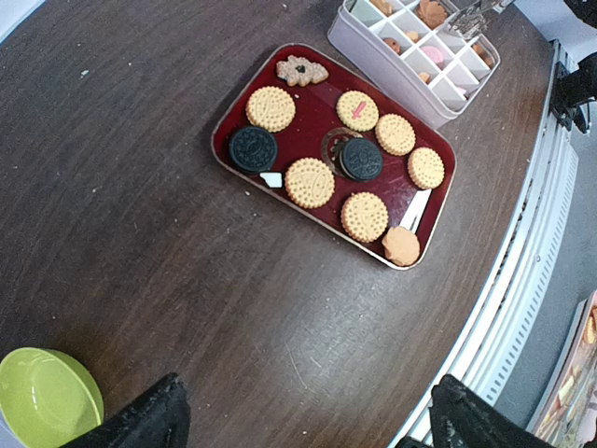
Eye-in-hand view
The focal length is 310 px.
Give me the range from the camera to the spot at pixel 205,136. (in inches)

11.2 inches

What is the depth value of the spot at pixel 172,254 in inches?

10.5 inches

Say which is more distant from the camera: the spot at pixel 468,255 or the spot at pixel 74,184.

the spot at pixel 468,255

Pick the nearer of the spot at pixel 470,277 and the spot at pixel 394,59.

the spot at pixel 394,59

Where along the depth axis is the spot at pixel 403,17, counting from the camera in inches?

12.2 inches

